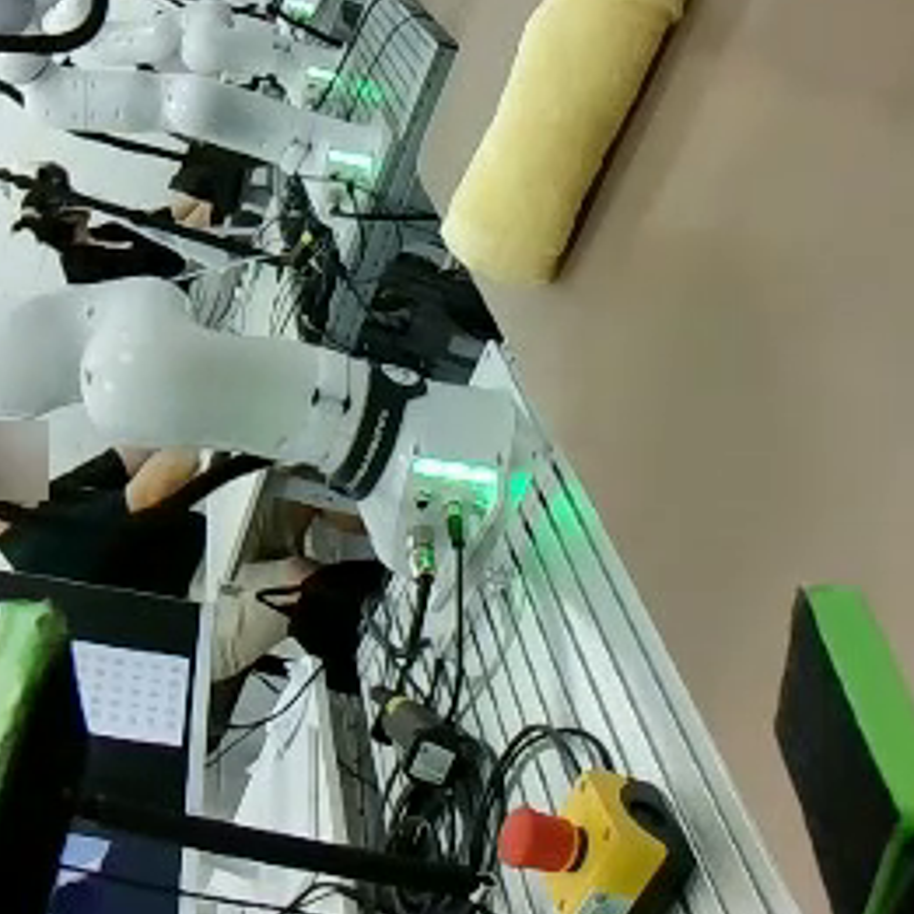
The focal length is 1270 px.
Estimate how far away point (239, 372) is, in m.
1.07
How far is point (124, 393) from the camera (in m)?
1.00
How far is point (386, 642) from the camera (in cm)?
130.2
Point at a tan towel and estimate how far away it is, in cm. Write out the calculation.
Location: (600, 22)
Edge pixels: (507, 92), (611, 141)
Size in the image = sqrt((611 - 507)^2 + (141 - 92)^2) = 115 px
Actual size ≈ 7.0 cm
Depth = focal length * actual size / size in the image = 1270 * 7.0 / 115 = 77.3 cm
